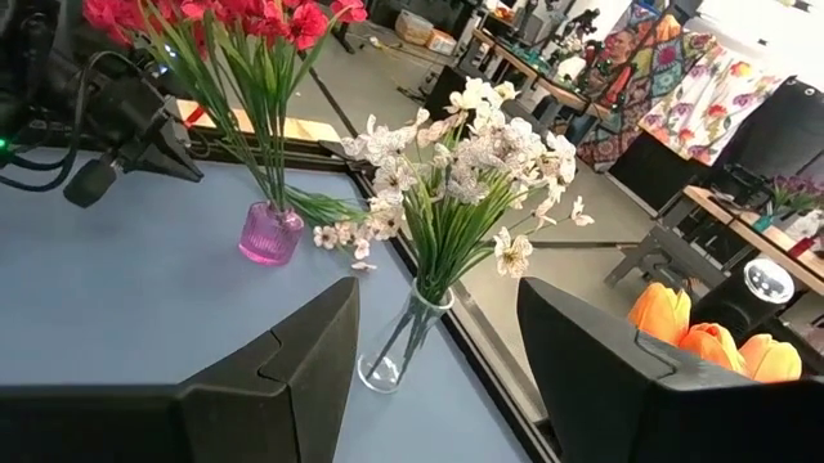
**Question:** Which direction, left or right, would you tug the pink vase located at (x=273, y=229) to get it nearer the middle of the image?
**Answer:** Right

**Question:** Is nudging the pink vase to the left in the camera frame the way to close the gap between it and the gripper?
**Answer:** No

